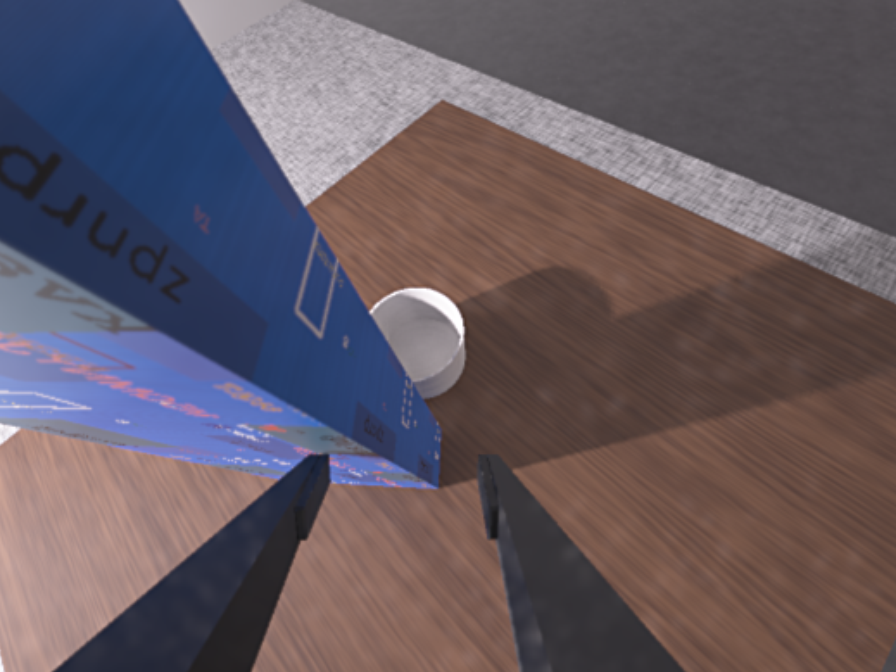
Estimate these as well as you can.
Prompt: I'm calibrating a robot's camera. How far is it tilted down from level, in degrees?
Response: 63

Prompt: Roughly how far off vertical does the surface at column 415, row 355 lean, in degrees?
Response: 90

